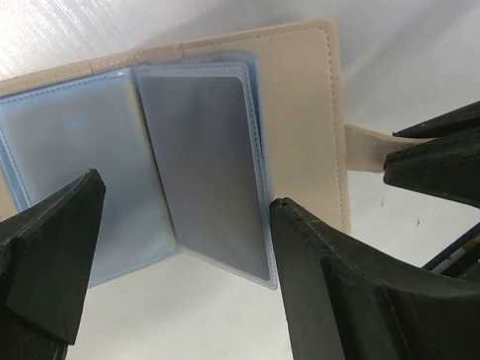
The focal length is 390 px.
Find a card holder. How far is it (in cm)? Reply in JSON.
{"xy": [169, 133], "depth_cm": 15.4}
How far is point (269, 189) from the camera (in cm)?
13.8
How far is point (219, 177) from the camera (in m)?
0.146
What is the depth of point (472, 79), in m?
0.220
